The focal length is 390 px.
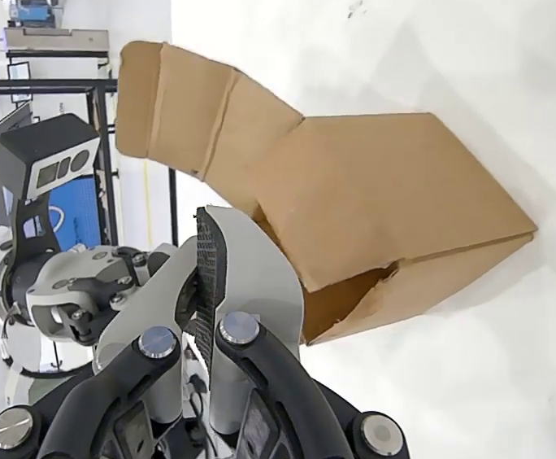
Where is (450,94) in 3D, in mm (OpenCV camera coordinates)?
(85, -67, 208)

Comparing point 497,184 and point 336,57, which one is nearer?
point 497,184

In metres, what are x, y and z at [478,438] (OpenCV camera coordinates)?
(0.106, 0.112, 0.221)

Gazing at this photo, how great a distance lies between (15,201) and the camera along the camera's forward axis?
9.21 inches

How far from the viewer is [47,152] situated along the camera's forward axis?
0.213m

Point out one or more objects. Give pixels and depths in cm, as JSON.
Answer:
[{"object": "carton", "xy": [381, 192], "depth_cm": 16.0}]

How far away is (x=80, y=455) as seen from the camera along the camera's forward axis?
5.6cm

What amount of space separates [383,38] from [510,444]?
0.227 metres

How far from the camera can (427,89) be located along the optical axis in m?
0.218

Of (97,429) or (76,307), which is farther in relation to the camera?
(76,307)

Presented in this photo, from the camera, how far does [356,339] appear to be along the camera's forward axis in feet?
0.993

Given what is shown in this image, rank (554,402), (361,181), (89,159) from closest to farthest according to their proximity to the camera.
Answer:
1. (361,181)
2. (554,402)
3. (89,159)

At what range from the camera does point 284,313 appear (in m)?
0.090

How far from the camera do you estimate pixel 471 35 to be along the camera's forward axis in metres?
0.193

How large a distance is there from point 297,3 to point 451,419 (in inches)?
11.79

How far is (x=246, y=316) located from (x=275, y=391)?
0.052ft

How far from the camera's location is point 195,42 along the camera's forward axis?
48.2 centimetres

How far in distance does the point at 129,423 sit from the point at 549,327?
18.3 centimetres
